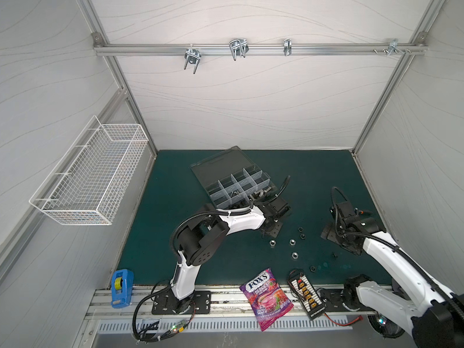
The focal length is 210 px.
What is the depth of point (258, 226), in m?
0.663
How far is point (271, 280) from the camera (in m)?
0.779
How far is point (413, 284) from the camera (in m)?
0.451
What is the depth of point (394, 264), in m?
0.486
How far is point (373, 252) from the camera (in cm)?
54.2
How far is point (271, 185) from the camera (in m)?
1.055
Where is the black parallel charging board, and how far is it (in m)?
(300, 284), 0.770 m
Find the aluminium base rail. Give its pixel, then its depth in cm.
(368, 297), 61.1 cm
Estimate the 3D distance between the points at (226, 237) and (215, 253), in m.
0.065
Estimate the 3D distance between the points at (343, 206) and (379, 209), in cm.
54.5
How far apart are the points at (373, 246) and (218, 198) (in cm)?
68.1
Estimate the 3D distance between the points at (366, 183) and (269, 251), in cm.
68.8
